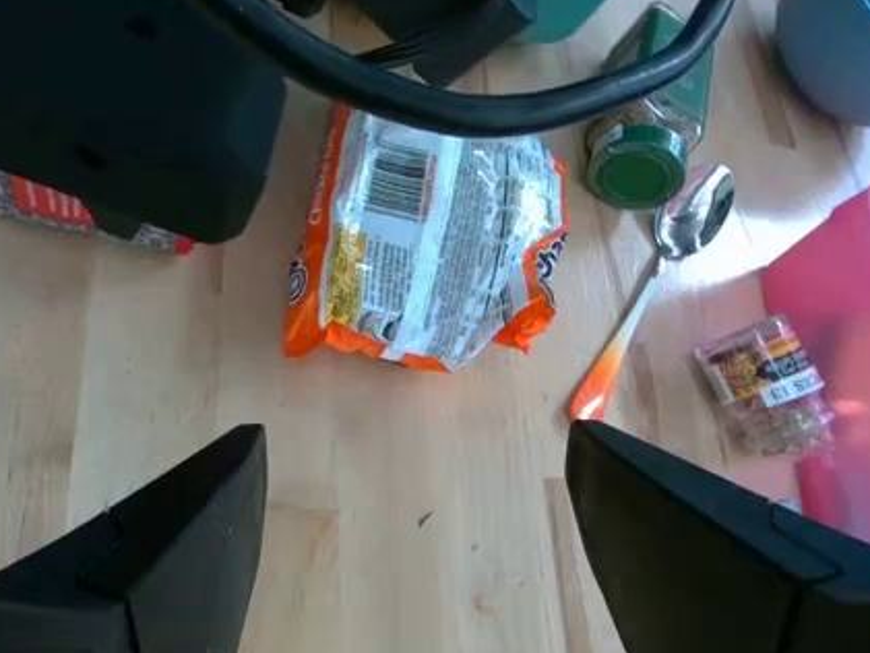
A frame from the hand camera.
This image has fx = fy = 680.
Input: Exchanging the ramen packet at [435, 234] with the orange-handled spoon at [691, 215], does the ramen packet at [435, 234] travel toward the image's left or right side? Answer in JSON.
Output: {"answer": "right"}
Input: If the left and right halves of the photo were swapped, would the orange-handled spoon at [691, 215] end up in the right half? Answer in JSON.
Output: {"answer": "no"}
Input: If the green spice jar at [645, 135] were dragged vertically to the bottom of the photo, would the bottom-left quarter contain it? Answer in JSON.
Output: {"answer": "no"}
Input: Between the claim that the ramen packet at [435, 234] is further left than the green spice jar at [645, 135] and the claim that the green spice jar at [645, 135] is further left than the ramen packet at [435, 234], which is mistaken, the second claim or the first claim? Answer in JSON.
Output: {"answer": "the second claim"}
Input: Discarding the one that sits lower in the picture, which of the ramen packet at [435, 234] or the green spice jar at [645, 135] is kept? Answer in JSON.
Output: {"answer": "the green spice jar"}
